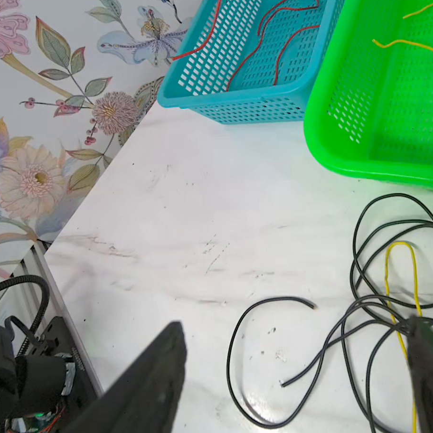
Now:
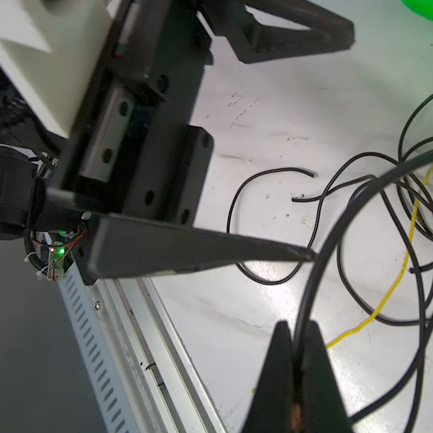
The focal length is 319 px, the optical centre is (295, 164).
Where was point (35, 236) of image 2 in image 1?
[10, 425]
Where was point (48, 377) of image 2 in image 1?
out of view
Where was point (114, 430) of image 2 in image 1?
out of view
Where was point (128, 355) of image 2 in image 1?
out of view
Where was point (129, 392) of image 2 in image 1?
out of view
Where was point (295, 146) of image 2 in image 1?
[263, 281]
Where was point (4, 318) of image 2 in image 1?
out of view
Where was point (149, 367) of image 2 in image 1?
out of view
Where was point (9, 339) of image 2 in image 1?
out of view
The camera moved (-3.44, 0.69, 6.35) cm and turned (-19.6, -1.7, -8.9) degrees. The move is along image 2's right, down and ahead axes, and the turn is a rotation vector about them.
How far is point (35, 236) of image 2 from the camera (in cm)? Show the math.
Same point in image 1: (10, 425)
Lens distortion: small, but non-square pixels can throw off triangulation
Estimated depth ≈ 46.5 cm
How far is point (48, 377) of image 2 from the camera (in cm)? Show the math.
Same point in image 1: out of view, so can't triangulate
Estimated depth ≈ 40.7 cm
